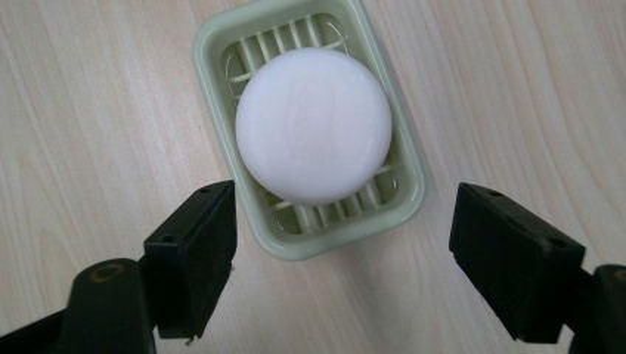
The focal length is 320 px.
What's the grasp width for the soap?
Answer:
Approximately 6.4 cm.
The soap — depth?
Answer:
Approximately 12.7 cm.
